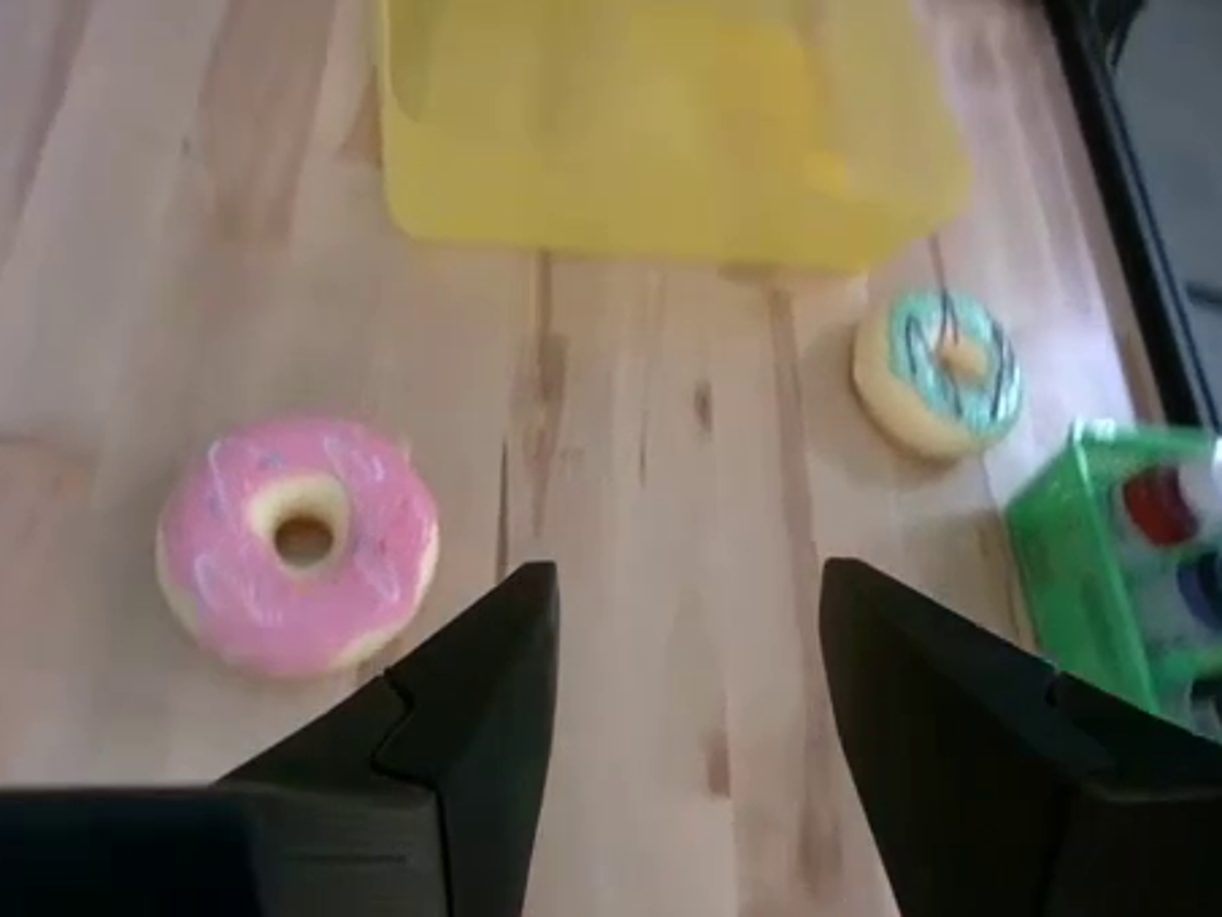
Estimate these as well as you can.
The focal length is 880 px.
Operator: Measure the width of the pink-iced donut at (296, 536) from the image.
Robot: roughly 0.080 meters
Operator: When you look at this picture and think about how far things are from the camera, which would you say is nearer, the green-iced donut at (934, 355) or the pink-iced donut at (296, 536)?
Robot: the pink-iced donut
